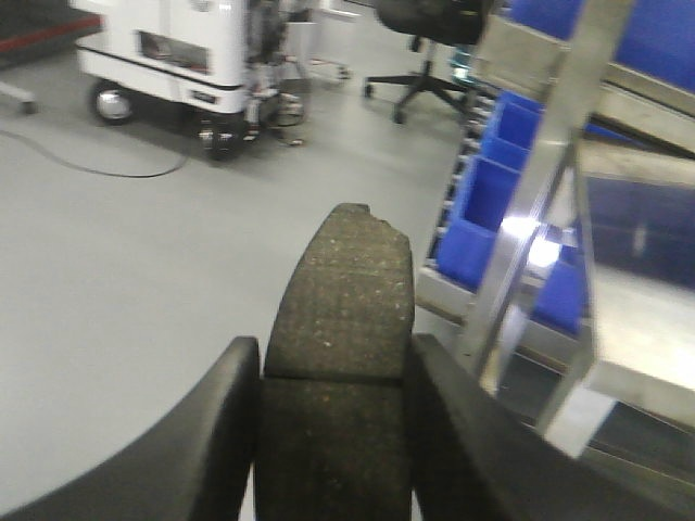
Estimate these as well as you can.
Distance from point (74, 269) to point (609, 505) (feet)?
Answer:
5.6
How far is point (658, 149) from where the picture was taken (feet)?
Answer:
2.8
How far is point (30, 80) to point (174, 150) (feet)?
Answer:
3.0
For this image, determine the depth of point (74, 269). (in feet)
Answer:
5.2
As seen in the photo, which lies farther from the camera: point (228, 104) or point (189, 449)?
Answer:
point (228, 104)
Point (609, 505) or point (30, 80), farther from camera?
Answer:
point (30, 80)
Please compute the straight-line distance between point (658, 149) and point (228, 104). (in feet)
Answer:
4.9
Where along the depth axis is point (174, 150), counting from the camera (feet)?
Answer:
7.2
